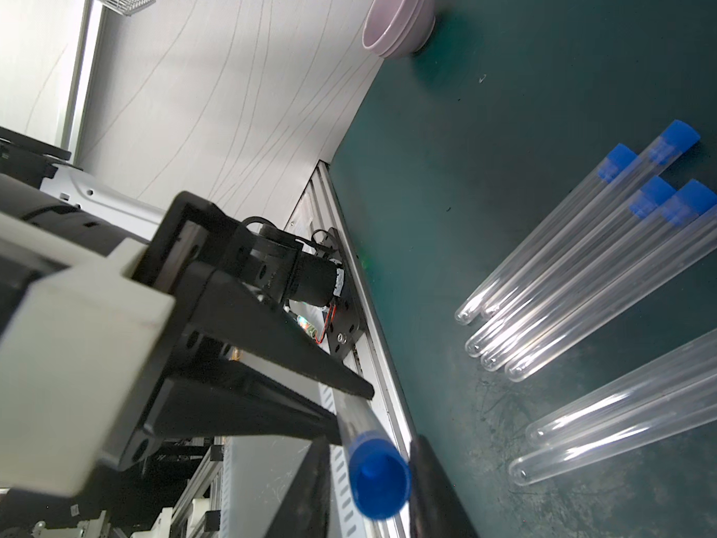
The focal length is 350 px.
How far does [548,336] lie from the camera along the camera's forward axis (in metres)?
0.229

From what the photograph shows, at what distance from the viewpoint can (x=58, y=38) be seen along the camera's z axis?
488mm

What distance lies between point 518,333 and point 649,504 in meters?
0.104

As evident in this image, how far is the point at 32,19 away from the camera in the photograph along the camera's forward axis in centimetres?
47.2

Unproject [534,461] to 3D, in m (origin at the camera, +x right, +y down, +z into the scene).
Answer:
(0.108, 0.110, 0.216)

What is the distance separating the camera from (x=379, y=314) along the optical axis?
392 millimetres

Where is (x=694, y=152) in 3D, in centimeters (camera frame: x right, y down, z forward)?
(18.6, -6.0, 19.0)

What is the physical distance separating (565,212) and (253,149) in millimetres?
552

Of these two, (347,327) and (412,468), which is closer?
(412,468)

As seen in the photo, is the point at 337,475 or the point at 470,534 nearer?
the point at 470,534

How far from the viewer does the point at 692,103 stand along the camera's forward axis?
19.6 centimetres

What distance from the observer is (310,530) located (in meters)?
0.072

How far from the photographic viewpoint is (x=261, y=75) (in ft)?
1.883

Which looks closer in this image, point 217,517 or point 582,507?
point 582,507

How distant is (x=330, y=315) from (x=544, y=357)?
0.278 m

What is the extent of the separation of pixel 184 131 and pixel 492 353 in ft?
1.959

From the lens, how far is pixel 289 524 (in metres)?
0.068

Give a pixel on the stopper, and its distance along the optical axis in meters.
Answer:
(379, 479), 0.088 meters
